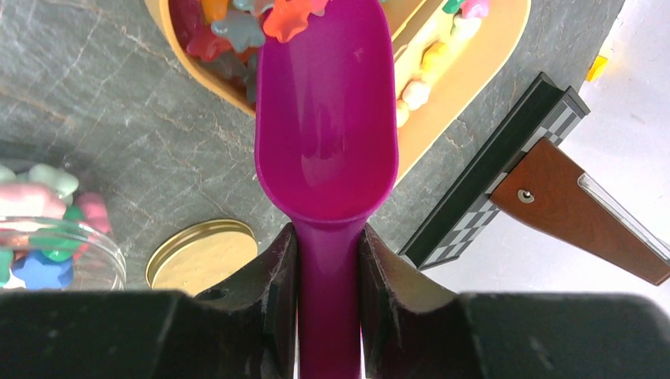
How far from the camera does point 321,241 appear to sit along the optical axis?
0.12 meters

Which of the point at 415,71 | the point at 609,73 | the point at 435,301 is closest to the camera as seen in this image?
the point at 435,301

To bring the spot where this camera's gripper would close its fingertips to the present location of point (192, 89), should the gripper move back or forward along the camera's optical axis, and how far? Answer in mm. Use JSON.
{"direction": "forward", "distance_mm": 27}

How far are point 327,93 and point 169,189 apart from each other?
122 millimetres

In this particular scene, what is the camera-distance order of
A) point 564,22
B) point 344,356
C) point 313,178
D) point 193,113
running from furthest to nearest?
1. point 564,22
2. point 193,113
3. point 313,178
4. point 344,356

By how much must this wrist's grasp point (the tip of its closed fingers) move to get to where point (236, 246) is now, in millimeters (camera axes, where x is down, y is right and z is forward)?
(27, -74, 118)

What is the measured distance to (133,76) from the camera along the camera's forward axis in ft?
0.51

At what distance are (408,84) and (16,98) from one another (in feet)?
0.76

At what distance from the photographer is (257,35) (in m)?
0.14

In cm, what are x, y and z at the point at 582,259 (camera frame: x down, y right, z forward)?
(12.7, 45.9, 62.4)

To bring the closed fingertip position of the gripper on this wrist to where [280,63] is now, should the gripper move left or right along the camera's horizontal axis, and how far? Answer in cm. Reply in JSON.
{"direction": "left", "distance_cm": 2.1}

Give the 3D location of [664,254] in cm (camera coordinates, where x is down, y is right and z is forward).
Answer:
(7.1, 36.7, 37.7)

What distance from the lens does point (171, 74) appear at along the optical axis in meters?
0.17

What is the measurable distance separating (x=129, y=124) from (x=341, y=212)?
0.12 m

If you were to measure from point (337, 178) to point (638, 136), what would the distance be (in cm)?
61.0

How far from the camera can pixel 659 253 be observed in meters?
0.38

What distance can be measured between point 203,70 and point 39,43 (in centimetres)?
6.2

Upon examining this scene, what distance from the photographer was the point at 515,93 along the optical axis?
40.1cm

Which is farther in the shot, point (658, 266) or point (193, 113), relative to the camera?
point (658, 266)

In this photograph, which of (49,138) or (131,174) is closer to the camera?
(49,138)

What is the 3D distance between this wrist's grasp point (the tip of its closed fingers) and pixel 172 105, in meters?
0.10

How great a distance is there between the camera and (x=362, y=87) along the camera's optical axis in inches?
5.84

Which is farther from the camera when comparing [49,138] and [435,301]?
[49,138]

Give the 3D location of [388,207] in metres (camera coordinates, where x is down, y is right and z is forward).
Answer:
(0.020, 0.065, 0.402)

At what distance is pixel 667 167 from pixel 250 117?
0.64 m

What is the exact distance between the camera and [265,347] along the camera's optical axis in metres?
0.06

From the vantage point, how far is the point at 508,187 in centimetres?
46.0
